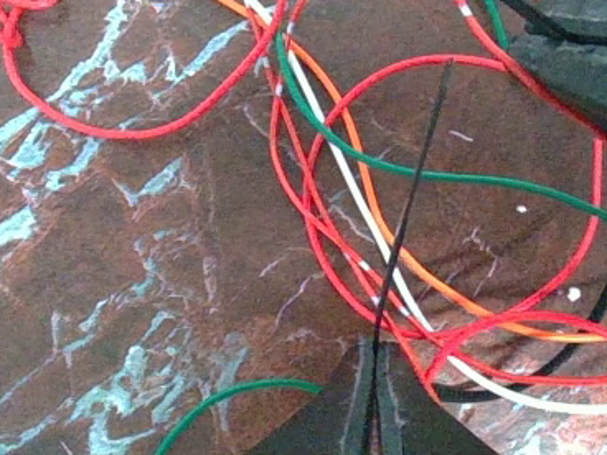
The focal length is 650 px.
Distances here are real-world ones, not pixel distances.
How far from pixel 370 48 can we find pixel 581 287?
79mm

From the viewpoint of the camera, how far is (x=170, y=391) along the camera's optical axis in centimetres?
14.9

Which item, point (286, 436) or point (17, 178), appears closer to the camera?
point (286, 436)

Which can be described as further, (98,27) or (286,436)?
(98,27)

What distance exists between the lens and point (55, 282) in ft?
0.50

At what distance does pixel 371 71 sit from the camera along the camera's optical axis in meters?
0.16

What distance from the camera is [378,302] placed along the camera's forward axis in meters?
0.15

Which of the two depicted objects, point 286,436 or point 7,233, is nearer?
point 286,436

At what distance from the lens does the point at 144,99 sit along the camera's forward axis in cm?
15.9

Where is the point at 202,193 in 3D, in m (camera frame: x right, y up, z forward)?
(-0.023, 0.008, 0.156)

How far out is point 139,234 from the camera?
15.4cm

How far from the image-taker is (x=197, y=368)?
0.15 metres

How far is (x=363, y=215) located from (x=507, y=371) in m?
0.05

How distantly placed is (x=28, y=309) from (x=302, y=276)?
0.203 feet

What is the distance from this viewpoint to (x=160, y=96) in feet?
0.52

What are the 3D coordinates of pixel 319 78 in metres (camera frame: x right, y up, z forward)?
(0.004, 0.036, 0.159)

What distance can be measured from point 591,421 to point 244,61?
12.0 cm

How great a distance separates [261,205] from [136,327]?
1.58 inches

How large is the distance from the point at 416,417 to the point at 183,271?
7.9cm

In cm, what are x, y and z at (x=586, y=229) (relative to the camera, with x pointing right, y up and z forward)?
(7.0, -0.1, 15.3)

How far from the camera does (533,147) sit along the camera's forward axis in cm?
15.8
